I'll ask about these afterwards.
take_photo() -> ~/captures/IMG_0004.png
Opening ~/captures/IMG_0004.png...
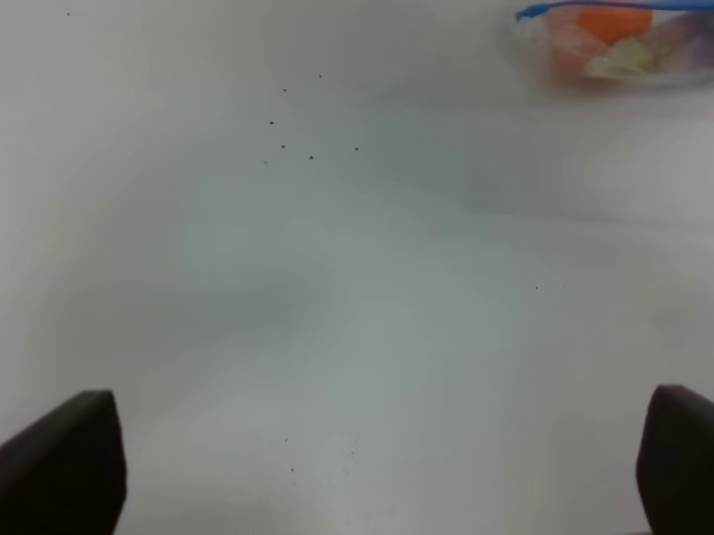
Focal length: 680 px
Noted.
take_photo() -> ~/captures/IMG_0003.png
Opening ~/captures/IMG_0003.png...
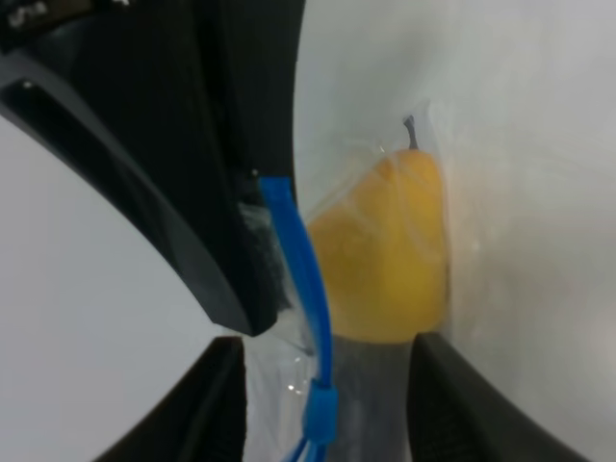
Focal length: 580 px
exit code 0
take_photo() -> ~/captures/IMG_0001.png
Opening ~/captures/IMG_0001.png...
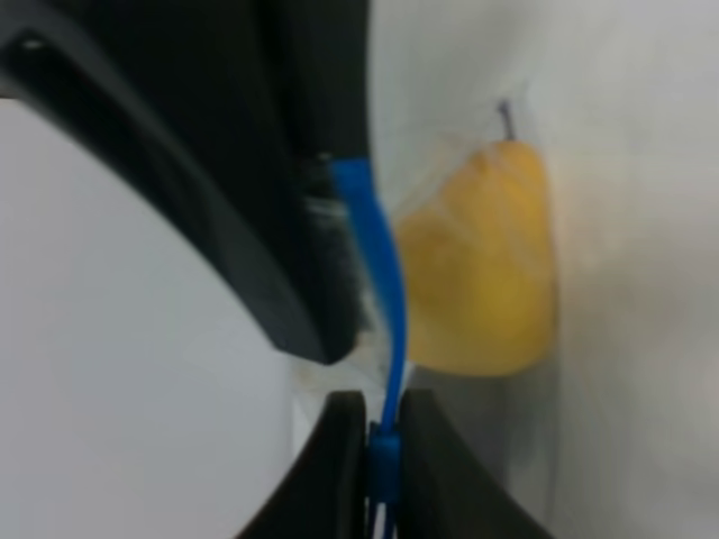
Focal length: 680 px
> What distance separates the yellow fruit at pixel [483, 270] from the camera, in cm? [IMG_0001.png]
23.2 cm
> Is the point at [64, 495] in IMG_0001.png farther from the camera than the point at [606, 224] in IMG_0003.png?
yes
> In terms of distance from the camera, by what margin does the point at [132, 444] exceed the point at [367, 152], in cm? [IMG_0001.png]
42.9 cm
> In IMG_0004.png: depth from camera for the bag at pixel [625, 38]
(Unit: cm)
36.8 cm
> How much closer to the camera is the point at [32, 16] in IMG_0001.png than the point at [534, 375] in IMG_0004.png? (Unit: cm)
26.2 cm
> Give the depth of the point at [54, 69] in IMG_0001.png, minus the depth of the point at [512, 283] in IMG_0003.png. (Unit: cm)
-13.7 cm
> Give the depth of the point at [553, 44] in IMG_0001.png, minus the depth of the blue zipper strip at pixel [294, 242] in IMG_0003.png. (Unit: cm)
13.5 cm
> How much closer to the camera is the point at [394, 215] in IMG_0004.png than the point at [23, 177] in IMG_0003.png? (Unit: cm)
17.7 cm
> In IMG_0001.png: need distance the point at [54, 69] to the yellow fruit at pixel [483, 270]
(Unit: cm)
15.5 cm
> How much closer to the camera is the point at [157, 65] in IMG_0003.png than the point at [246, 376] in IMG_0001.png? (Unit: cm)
45.7 cm
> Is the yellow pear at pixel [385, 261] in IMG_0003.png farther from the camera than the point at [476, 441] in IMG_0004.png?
no
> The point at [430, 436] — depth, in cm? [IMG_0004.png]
34.2 cm
